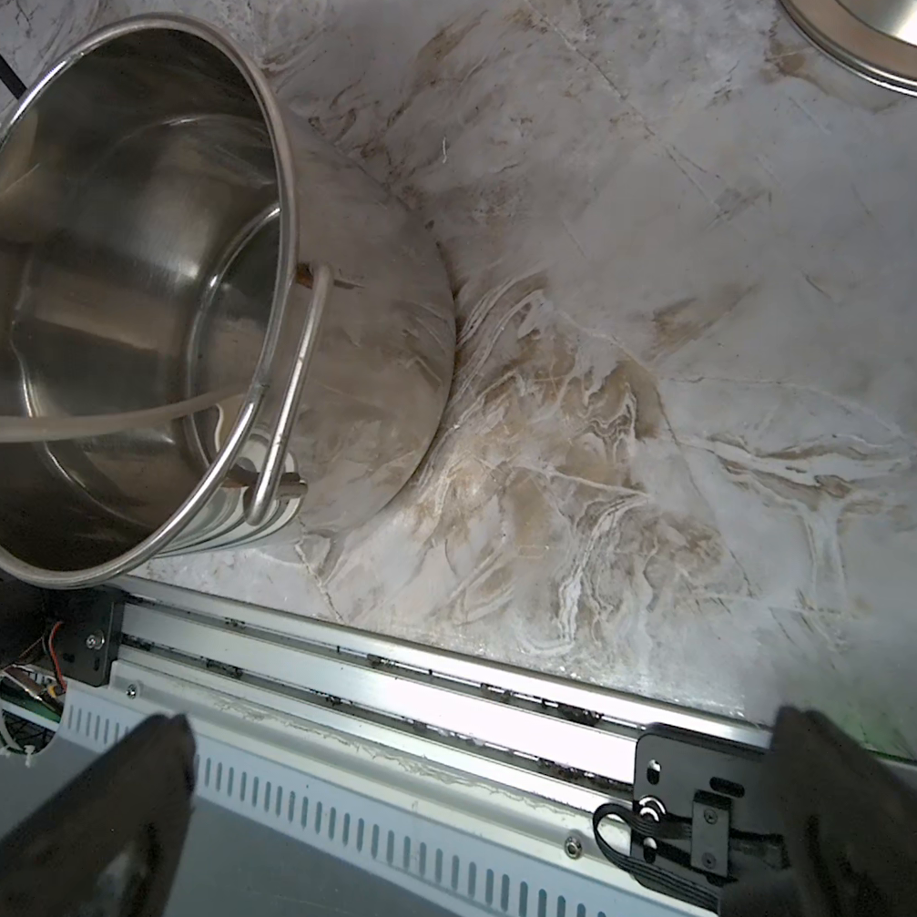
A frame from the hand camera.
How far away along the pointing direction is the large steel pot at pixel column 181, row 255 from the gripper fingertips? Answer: 384 millimetres
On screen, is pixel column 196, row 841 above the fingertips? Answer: No
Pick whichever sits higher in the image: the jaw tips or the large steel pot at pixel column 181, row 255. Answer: The large steel pot at pixel column 181, row 255
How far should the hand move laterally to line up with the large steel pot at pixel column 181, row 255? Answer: Left: 230 millimetres
